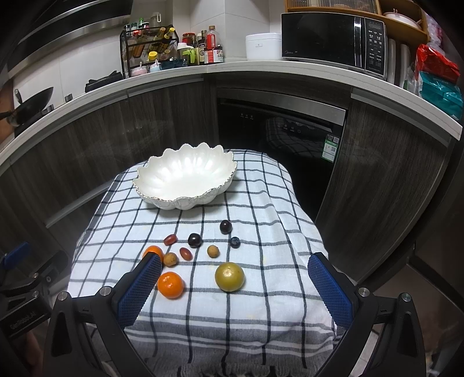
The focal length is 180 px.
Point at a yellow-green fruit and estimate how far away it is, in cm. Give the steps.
Pixel: (230, 276)
Edges: (214, 277), (245, 277)
Size in the image = 245 − 214 = 31 px
Physical size ≈ 4.7 cm
Depth = focal length × physical size / size in the image = 180 × 4.7 / 31 = 27.3 cm
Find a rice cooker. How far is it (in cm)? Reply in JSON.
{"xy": [262, 46], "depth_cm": 64.2}
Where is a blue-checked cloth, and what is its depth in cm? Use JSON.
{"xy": [261, 217], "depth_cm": 39.3}
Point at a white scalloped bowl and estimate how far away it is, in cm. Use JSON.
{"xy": [185, 177], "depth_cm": 52.9}
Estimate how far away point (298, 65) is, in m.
0.377
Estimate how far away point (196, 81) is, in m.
0.681
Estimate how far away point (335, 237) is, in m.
0.611
